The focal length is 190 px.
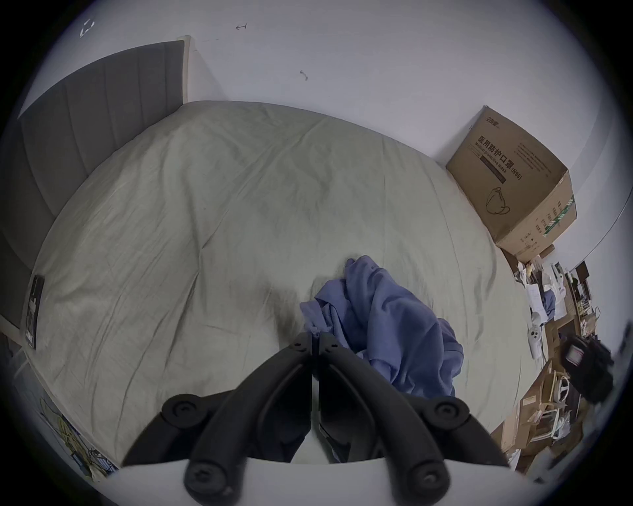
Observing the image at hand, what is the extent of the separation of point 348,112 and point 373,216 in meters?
0.703

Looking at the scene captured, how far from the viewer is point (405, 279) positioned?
0.294 meters

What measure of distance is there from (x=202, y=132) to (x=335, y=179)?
16.39 inches

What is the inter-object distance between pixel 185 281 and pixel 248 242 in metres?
0.102

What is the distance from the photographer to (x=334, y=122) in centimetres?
66.8

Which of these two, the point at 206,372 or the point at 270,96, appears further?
the point at 270,96

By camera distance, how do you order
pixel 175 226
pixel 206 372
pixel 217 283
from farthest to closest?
1. pixel 175 226
2. pixel 217 283
3. pixel 206 372

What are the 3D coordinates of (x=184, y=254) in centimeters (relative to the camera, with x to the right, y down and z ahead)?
(-18.1, 0.0, 21.5)

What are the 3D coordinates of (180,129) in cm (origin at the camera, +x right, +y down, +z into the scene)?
(-42.2, -38.5, 39.4)

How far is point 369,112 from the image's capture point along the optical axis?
71.2 cm

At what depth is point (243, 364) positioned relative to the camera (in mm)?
170

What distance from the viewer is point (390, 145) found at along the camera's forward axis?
0.690m

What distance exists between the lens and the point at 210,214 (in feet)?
0.856

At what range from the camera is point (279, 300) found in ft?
0.728

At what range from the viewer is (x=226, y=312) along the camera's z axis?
195mm

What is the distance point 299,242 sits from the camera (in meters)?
0.277

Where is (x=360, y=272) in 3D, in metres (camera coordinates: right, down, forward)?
(0.055, 0.023, 0.233)

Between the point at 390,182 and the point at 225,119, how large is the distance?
1.867 feet

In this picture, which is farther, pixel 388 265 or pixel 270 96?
pixel 270 96

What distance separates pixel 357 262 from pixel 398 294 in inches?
2.81

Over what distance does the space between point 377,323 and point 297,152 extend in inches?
16.79

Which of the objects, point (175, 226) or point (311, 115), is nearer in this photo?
point (175, 226)

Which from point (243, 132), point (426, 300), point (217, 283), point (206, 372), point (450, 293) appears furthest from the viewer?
point (243, 132)
